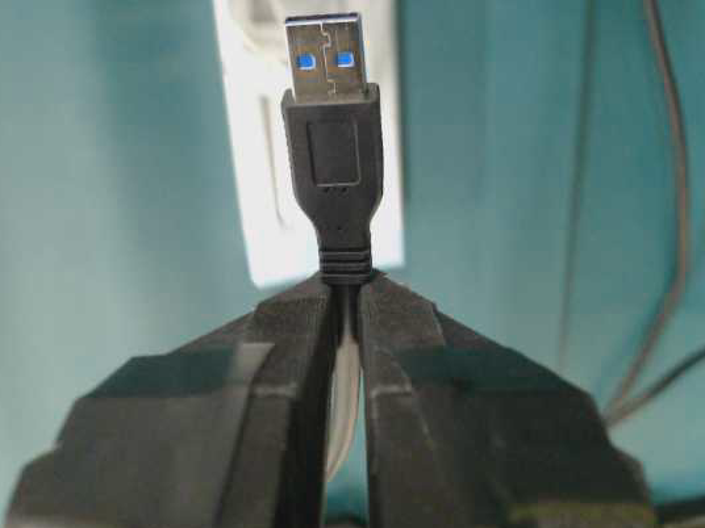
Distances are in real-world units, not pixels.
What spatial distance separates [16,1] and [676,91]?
258mm

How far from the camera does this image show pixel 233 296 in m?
0.360

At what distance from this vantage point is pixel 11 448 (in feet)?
1.221

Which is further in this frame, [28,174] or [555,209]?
[555,209]

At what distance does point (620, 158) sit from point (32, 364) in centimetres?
26.4

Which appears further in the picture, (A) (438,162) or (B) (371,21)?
(A) (438,162)

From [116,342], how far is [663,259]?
25.1 centimetres

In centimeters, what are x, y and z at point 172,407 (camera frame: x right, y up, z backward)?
(-1.6, -1.3, -7.8)

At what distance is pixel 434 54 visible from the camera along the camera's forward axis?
33.1 cm

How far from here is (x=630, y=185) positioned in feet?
1.238

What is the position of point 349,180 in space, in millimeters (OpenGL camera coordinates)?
(-1, 15, -153)

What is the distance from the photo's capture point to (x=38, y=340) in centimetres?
35.2

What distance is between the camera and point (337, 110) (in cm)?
14.8

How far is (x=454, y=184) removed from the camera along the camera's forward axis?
36.0 cm

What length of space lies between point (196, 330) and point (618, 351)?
207 mm

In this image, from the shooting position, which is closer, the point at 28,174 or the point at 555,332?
the point at 28,174

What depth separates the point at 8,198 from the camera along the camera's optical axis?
0.323 metres

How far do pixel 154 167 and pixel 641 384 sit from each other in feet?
0.871

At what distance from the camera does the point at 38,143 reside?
0.315m

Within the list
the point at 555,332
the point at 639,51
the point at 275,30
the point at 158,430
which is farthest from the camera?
the point at 555,332

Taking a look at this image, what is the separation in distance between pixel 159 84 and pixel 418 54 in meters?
0.098

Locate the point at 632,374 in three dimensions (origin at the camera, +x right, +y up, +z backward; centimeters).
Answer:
(14.1, -5.6, -42.9)

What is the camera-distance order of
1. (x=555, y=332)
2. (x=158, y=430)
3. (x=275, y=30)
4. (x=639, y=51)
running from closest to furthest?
1. (x=158, y=430)
2. (x=275, y=30)
3. (x=639, y=51)
4. (x=555, y=332)
